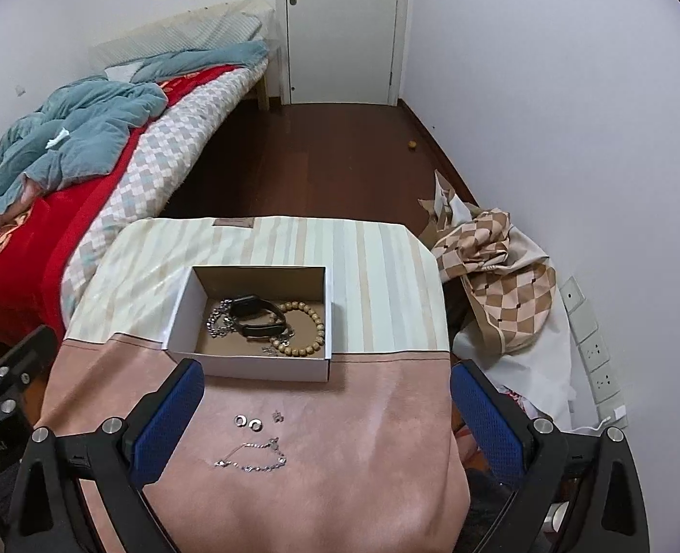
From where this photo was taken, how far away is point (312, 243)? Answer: 47.4 cm.
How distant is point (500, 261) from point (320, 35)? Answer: 201.4 cm.
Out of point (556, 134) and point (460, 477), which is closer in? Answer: Point (460, 477).
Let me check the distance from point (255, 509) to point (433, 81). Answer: 196.2 cm.
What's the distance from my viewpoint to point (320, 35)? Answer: 163.7 cm.
